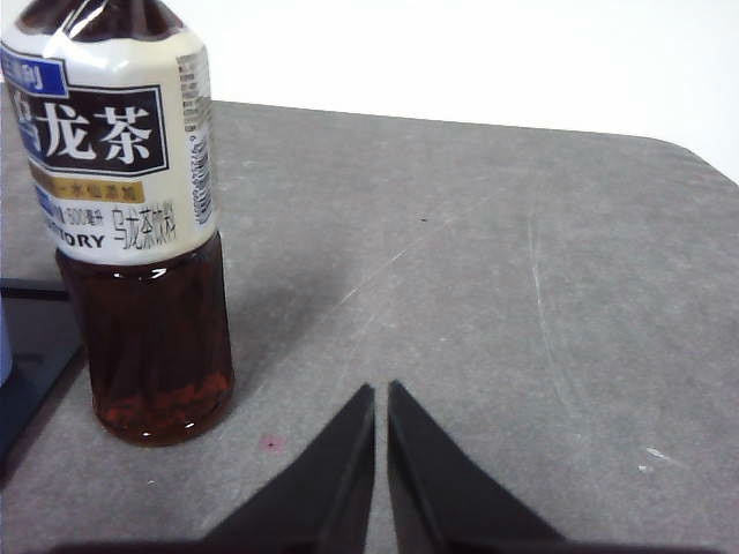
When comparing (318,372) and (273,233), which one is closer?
(318,372)

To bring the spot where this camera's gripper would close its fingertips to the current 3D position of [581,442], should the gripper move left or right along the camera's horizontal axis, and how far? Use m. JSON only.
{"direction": "right", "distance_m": 0.102}

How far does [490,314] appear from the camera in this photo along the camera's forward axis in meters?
0.351

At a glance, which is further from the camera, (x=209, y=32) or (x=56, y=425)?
(x=209, y=32)

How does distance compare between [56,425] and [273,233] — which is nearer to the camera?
[56,425]

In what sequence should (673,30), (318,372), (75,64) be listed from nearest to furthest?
(75,64)
(318,372)
(673,30)

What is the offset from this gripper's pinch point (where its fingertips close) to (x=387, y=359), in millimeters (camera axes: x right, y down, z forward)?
(4, 20, 181)

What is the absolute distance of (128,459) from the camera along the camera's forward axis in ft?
0.763

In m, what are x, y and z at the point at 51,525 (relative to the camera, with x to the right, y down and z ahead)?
(-0.129, 0.099, 0.204)

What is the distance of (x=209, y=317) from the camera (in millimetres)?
223

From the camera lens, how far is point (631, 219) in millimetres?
498

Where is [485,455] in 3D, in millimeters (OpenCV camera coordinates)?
(52, 88, 254)

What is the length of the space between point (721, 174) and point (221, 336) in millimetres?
664

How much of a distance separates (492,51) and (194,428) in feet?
1.887

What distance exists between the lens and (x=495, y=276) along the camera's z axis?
0.393 metres

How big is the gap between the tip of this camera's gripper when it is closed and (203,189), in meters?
0.113

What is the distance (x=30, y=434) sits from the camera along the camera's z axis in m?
0.237

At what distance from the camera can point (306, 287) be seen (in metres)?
0.355

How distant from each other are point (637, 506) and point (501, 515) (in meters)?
0.210

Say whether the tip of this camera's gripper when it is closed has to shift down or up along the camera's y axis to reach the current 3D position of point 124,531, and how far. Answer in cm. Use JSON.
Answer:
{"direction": "down", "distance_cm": 7.2}

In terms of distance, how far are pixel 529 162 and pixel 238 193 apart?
1.110ft

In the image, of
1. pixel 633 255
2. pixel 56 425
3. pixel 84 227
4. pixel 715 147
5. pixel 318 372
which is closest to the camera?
pixel 84 227

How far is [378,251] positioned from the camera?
16.01 inches

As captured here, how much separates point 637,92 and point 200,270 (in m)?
0.651

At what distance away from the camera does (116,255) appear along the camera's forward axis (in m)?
0.183

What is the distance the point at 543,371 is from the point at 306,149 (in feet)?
1.215

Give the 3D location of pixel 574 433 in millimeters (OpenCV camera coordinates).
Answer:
(101, 82, 271)
